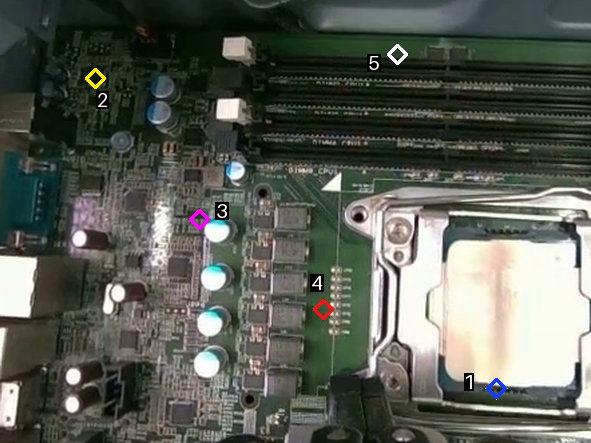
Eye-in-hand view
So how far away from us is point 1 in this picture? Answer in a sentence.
The camera is 163 mm from point 1.
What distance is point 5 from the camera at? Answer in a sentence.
I'd estimate 176 mm.
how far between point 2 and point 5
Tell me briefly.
Straight line: 105 mm.
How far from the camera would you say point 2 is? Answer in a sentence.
The depth is 187 mm.
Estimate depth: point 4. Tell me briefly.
Estimated at 172 mm.
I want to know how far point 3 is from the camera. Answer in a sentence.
Point 3 sits about 178 mm away.
